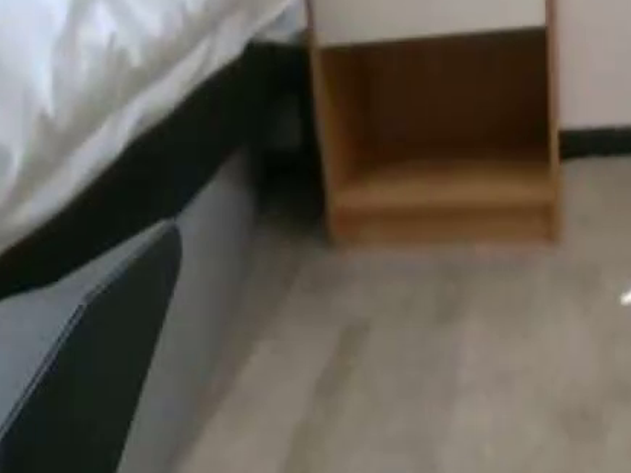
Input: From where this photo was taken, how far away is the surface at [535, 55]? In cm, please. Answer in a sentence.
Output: It's roughly 131.6 cm from the lens.
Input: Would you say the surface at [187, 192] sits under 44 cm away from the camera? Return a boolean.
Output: false
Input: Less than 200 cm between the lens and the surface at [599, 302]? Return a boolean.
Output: true
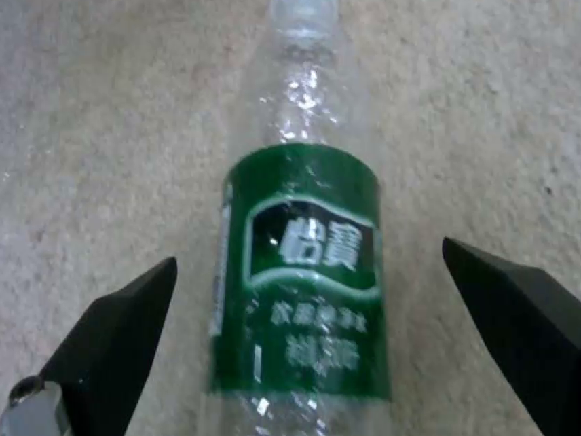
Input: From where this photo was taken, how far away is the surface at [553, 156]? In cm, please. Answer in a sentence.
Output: It's roughly 14.8 cm from the lens.
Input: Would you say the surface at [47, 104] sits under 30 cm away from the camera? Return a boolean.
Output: true
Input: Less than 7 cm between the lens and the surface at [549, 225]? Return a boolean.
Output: false
